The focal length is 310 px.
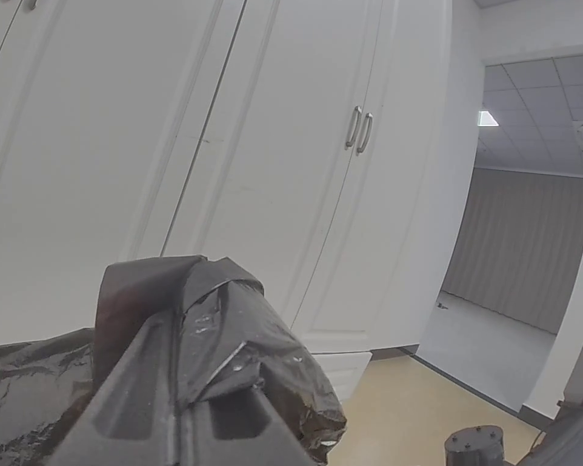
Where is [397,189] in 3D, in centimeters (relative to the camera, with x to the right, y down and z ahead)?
(31.9, -11.6, 96.1)

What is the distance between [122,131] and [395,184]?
766 mm

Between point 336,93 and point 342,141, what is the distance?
0.386 feet

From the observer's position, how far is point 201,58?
0.509 metres

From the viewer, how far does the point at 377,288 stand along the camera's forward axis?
102.5 cm

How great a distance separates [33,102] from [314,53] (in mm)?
601

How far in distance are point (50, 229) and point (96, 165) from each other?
5.64 inches

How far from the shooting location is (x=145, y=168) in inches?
19.91

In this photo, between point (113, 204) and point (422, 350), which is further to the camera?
point (422, 350)

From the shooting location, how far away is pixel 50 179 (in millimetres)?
409

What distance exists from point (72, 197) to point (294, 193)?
0.468 metres

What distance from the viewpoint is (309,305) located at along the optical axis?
2.820ft

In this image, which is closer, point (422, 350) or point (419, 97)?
point (419, 97)

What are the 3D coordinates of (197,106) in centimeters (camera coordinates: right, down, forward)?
(-16.6, -23.2, 53.2)

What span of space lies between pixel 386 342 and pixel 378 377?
367 mm

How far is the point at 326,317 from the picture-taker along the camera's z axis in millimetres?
919

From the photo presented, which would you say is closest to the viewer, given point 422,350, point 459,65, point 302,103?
point 302,103

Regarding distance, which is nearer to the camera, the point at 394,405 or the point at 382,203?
the point at 382,203

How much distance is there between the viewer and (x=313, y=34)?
0.648 m

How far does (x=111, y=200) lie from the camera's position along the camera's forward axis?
0.484m

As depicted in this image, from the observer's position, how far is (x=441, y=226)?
2.424 m

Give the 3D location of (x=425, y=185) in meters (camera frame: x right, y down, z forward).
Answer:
(0.442, -0.135, 1.044)

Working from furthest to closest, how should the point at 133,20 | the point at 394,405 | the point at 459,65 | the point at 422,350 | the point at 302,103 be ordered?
the point at 422,350 > the point at 459,65 > the point at 394,405 > the point at 302,103 > the point at 133,20
